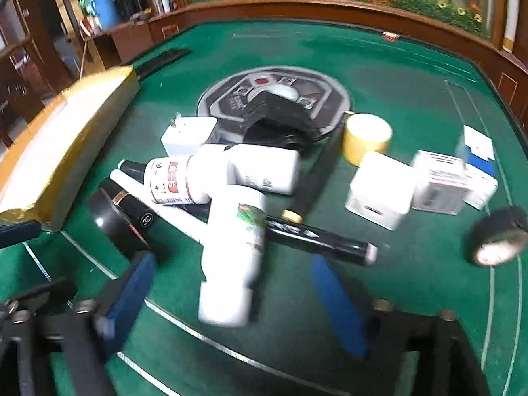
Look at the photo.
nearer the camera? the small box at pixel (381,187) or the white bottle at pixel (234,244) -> the white bottle
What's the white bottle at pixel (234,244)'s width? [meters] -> 0.035 m
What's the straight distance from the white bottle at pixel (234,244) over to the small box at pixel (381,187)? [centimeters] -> 11.7 cm
